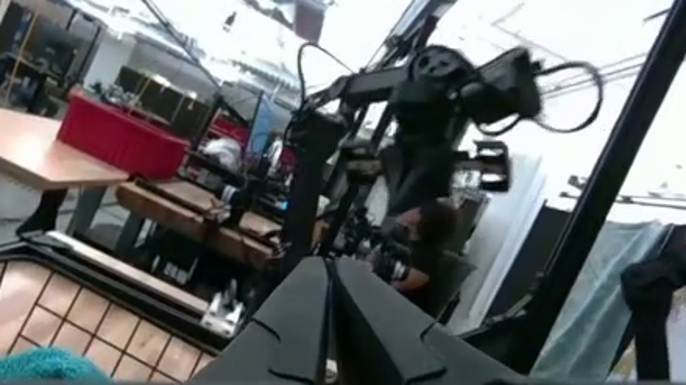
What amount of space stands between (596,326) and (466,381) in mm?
3776

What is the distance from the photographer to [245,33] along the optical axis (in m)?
5.284

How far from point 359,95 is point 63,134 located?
1.838 m

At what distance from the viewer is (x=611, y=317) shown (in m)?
3.287

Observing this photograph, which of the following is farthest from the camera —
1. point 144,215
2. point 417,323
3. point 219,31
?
point 219,31

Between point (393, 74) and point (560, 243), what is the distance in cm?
35.9

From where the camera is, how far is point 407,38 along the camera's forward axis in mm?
2377

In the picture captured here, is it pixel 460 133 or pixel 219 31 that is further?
pixel 219 31

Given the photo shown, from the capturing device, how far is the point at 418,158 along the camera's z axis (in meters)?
0.529

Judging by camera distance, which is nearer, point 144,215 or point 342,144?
point 342,144

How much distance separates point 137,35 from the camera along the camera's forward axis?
517.2cm

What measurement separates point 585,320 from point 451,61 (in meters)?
3.412

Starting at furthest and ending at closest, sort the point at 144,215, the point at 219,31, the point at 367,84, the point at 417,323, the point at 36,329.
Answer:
the point at 219,31 → the point at 144,215 → the point at 367,84 → the point at 36,329 → the point at 417,323

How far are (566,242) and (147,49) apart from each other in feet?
17.264

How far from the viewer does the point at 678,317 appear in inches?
106.05

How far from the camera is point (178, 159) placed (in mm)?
2419

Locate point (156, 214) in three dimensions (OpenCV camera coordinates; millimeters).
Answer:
(-685, 79, 1791)

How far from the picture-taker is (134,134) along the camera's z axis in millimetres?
2100

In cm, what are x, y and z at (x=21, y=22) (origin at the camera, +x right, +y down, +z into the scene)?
(-311.7, -165.4, 456.2)

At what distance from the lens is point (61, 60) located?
15.377 feet

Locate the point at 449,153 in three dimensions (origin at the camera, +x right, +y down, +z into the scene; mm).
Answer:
(107, -40, 529)

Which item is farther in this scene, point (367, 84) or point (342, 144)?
point (367, 84)
